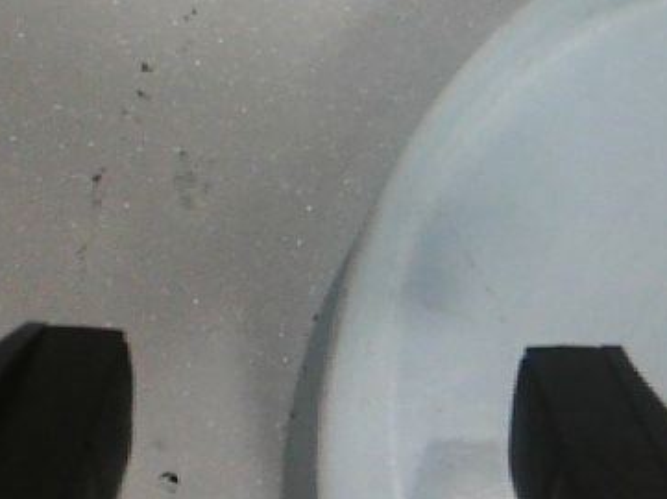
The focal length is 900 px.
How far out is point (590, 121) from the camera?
0.529 ft

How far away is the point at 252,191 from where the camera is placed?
0.507ft

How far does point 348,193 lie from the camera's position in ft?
0.514

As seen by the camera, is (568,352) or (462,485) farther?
(462,485)

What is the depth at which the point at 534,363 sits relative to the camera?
0.110m

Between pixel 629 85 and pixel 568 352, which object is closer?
pixel 568 352

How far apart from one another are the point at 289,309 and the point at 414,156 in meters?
0.034

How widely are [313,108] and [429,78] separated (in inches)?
0.84

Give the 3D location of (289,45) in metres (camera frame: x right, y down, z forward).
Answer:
(-0.008, -0.035, 0.154)

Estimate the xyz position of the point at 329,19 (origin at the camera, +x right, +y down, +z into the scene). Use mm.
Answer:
(-1, -40, 155)

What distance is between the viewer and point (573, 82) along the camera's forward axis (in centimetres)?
16.1

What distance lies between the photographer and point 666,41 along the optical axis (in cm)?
16.2

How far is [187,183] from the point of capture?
153mm

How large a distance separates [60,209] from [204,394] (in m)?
0.039

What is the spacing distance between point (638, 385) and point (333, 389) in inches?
2.49

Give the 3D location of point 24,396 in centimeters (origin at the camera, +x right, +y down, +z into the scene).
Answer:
(-3.3, 1.5, 9.7)

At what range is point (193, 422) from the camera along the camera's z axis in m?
0.155

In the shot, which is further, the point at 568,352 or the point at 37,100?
the point at 37,100

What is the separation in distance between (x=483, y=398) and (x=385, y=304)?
0.024 metres

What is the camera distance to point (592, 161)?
16.2 centimetres
